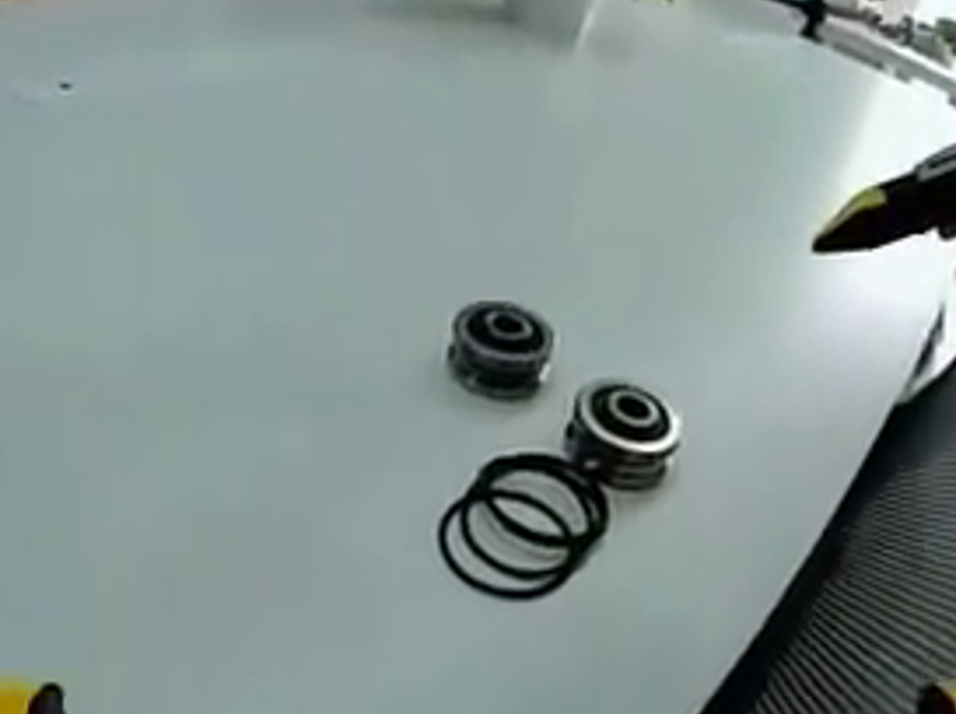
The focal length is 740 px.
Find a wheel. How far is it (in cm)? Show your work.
Position in the image: (502, 344)
Edge pixels: (449, 350), (551, 350)
Span in the image = 551 − 449 = 102 px
True span ≈ 4.0 cm
Depth = focal length × true span ÷ span in the image = 740 × 4.0 ÷ 102 = 29.0 cm
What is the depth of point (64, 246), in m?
0.314
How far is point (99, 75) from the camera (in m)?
0.514
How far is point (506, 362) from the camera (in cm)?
28.5
